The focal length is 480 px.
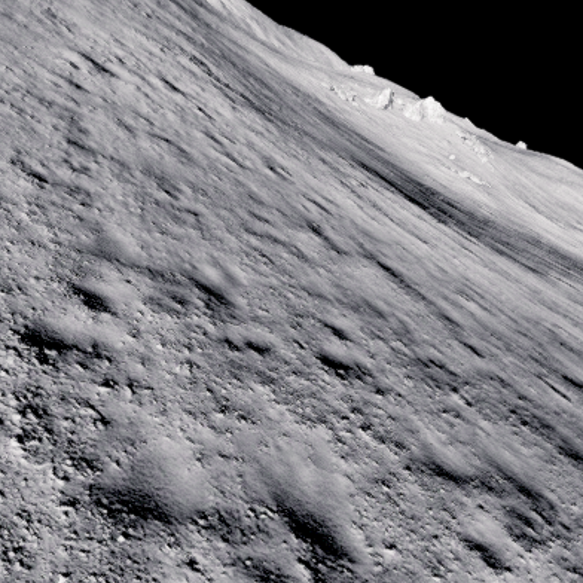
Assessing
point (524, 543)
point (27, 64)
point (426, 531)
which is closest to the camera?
point (426, 531)

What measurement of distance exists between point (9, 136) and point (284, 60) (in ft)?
162

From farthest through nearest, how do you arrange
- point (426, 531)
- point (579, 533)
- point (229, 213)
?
point (229, 213)
point (579, 533)
point (426, 531)

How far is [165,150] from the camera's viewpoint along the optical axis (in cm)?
1229

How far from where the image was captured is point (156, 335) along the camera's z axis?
630cm

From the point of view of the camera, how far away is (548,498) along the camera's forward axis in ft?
23.4

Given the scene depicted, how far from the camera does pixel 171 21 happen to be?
101ft

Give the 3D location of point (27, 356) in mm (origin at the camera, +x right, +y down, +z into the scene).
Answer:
(-2764, 682, 5118)

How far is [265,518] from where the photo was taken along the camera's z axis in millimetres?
4713

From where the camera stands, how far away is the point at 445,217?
83.1ft

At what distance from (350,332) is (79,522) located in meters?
5.70

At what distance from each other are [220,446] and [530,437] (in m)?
6.18

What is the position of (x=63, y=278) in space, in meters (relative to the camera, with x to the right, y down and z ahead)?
(-2.99, -0.16, 6.40)

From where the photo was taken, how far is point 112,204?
28.5 feet

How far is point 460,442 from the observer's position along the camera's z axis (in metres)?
7.37

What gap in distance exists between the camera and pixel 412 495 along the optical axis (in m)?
5.88

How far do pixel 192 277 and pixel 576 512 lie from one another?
7.09 metres

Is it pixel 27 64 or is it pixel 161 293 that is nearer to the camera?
pixel 161 293

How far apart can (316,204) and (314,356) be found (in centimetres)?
807

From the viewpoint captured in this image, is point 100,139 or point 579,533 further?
point 100,139

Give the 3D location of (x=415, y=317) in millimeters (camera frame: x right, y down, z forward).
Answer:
(2876, 600, 10834)

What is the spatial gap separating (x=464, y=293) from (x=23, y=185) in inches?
463

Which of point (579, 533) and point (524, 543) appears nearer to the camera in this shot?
point (524, 543)
